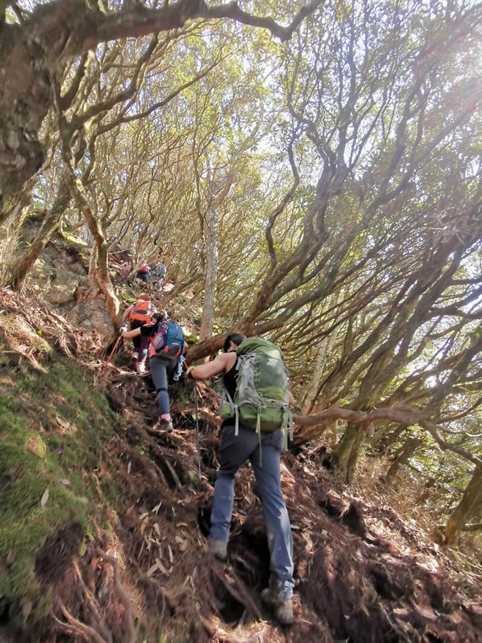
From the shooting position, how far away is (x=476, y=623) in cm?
413

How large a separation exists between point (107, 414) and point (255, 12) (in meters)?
6.30

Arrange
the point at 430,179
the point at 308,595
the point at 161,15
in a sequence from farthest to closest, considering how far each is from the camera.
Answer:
1. the point at 430,179
2. the point at 308,595
3. the point at 161,15

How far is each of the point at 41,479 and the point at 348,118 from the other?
6.02m

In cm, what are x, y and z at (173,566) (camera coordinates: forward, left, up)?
(291, 53, -190)

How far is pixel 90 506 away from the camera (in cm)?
267

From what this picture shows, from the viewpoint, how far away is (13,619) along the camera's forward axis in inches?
70.4

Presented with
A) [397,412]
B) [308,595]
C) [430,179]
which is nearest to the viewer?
[308,595]

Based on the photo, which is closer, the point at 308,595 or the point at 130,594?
the point at 130,594

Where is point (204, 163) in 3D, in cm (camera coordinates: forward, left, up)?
(1134, 110, 478)

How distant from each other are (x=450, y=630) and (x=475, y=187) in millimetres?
6353

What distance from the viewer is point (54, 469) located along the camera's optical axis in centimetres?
264

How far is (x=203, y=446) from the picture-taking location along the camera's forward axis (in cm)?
496

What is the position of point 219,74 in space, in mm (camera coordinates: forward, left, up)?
(8195, 460, 5396)

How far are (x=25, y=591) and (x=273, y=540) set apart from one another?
1.98 metres

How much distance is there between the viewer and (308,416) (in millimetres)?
6191

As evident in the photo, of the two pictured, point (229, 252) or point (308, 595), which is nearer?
point (308, 595)

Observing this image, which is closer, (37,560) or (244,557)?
(37,560)

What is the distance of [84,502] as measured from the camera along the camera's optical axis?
2.64 meters

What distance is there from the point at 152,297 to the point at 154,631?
10.7m

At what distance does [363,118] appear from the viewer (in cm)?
652

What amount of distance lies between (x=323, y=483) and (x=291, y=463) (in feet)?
2.16

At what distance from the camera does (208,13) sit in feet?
10.7
